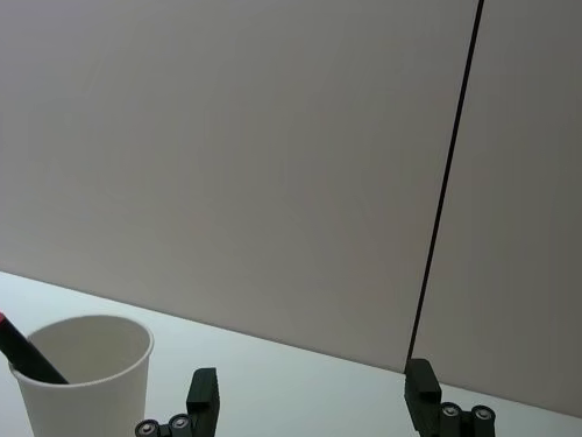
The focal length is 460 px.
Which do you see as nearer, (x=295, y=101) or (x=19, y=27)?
(x=295, y=101)

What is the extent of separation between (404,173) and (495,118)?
91mm

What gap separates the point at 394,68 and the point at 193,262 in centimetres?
31.0

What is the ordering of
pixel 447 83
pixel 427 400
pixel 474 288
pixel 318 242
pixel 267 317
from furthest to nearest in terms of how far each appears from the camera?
pixel 267 317 > pixel 318 242 > pixel 474 288 > pixel 447 83 > pixel 427 400

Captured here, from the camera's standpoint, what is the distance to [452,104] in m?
0.406

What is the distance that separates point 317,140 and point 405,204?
10.7 cm

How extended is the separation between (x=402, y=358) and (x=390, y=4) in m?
0.348

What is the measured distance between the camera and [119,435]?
298 mm

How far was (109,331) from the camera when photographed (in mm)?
345

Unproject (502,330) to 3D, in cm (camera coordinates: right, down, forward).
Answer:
(20.8, 11.0, 43.9)

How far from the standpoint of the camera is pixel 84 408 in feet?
0.898

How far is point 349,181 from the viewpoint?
456 millimetres

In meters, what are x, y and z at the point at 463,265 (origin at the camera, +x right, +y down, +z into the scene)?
(0.167, 0.045, 0.437)

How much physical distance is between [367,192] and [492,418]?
332mm

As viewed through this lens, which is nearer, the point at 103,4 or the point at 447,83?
the point at 447,83

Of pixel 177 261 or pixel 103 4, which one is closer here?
pixel 103 4

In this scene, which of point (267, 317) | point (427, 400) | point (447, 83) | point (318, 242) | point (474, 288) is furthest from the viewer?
point (267, 317)

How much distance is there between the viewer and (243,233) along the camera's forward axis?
51.4 centimetres

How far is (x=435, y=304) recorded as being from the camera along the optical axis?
457 mm

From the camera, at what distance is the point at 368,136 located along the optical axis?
43.9 cm

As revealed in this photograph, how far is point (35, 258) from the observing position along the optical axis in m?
0.626

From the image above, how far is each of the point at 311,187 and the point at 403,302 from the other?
152 mm

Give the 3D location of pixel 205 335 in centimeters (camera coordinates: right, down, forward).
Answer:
(-10.0, 13.7, 53.6)
